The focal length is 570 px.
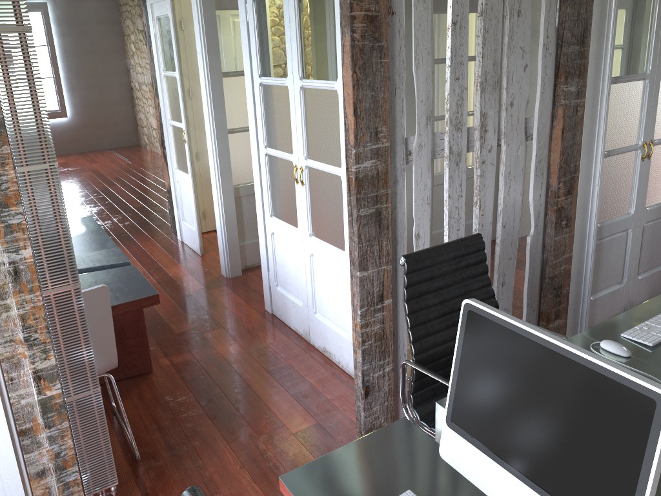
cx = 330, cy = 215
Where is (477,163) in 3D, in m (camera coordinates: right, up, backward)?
(0.70, 0.25, -2.71)

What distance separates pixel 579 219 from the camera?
3174mm

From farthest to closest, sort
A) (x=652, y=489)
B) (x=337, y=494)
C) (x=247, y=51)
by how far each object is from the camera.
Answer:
(x=247, y=51) → (x=337, y=494) → (x=652, y=489)

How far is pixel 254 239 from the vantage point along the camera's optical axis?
4817mm

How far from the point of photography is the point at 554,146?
296 centimetres

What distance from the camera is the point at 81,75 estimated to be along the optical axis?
10544 millimetres

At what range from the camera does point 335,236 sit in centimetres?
308

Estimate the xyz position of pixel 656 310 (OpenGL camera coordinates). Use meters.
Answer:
(1.28, -0.37, -2.25)

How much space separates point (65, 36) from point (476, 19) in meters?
7.86

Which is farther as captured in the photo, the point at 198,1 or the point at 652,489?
the point at 198,1

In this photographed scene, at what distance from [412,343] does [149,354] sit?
1.82m

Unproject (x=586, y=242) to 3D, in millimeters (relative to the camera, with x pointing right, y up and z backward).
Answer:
(1459, -151, -3257)

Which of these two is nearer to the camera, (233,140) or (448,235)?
(448,235)

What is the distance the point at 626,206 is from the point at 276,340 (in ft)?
7.63

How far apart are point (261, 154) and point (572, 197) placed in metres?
1.86

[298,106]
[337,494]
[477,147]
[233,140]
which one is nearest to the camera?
[337,494]

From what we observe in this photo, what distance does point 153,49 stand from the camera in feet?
16.8

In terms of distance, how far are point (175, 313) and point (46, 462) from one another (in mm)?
2128

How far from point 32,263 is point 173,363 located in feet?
5.89

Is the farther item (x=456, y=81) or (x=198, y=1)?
(x=198, y=1)

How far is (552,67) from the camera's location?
283 centimetres

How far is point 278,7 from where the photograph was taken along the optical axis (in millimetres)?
3117

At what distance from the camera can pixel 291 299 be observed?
3.69 meters
